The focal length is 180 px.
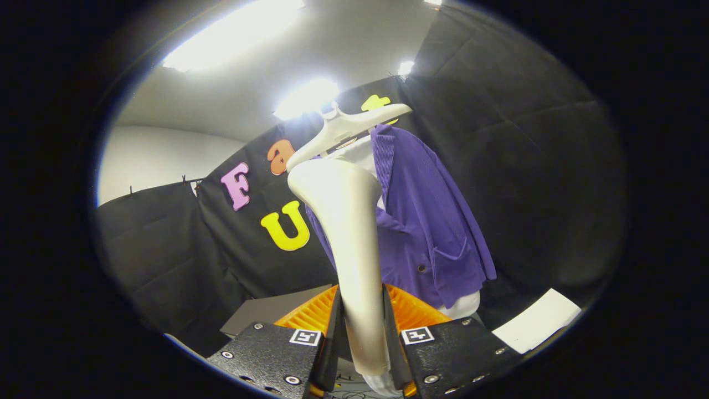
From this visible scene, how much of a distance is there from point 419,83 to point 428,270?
1179 mm

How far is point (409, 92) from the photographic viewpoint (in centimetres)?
96.7

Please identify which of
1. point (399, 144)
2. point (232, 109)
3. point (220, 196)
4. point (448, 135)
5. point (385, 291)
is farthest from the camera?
point (232, 109)

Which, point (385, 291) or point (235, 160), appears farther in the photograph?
point (235, 160)

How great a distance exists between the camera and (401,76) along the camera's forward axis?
960mm

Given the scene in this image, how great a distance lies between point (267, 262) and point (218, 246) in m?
0.440

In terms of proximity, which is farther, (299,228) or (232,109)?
(232,109)

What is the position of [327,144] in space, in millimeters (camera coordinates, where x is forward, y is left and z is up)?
(454, 85, 190)

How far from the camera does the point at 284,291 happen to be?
1.022m

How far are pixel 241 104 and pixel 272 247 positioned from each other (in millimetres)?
2435

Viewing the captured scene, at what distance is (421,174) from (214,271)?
54.49 inches

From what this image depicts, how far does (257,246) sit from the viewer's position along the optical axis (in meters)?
1.029

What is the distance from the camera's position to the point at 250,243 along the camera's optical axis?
102.7 centimetres

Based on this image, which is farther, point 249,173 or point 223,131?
point 223,131

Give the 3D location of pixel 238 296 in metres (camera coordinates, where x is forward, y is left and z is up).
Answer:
(0.920, 0.860, -0.733)

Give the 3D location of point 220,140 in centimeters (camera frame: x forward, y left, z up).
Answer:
(215.9, 232.0, 126.9)

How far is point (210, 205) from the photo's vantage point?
101.9 centimetres

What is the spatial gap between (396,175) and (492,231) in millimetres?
719

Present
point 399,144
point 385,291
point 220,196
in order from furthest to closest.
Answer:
point 220,196
point 399,144
point 385,291

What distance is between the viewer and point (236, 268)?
3.289ft

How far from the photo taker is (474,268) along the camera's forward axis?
0.367 metres

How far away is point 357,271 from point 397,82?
1.454m

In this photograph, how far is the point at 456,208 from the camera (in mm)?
369
